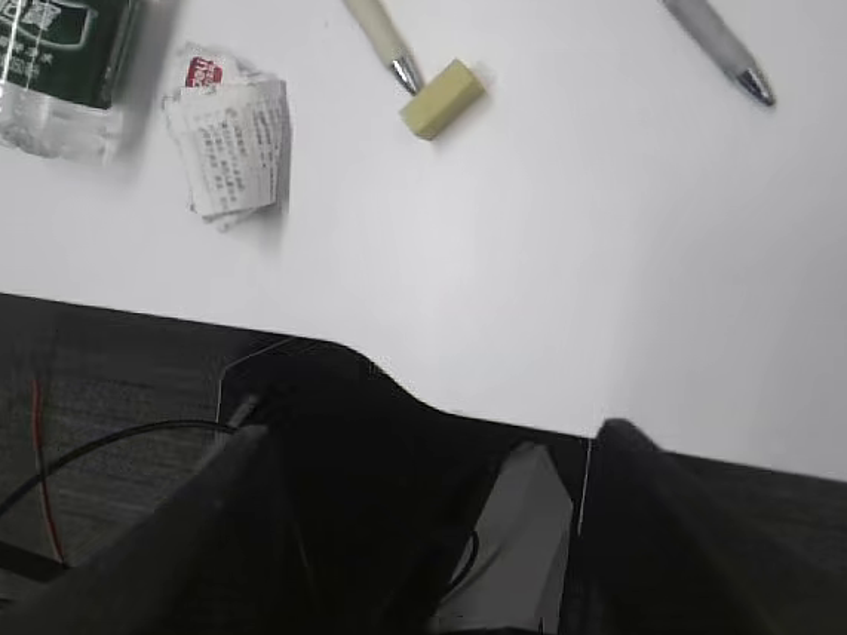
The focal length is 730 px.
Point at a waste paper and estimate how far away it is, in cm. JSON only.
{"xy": [232, 147], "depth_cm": 29.6}
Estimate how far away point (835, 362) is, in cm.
27.8
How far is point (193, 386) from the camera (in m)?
1.264
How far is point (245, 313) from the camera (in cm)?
33.7
